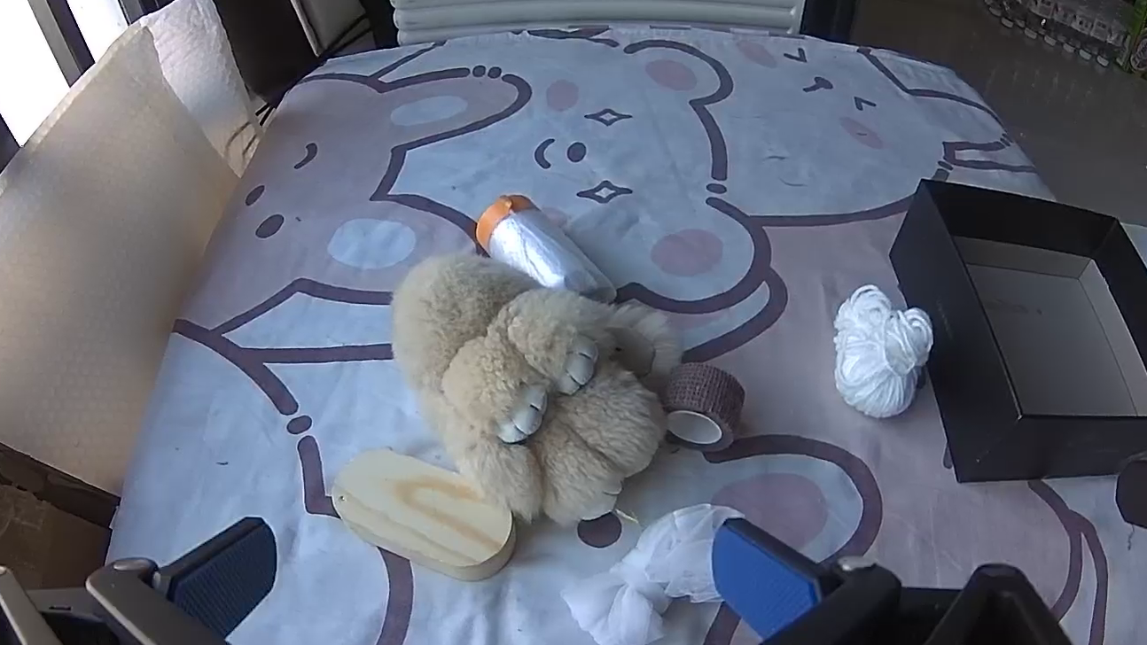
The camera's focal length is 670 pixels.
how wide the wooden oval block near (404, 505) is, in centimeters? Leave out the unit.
4.5
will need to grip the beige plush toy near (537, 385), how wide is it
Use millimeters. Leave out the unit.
137
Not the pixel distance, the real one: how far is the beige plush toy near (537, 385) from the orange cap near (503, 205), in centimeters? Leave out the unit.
14.7
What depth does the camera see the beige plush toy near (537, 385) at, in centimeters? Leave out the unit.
29.2
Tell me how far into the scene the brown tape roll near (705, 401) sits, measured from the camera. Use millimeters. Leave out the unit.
300
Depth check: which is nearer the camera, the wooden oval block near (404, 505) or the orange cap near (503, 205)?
wooden oval block
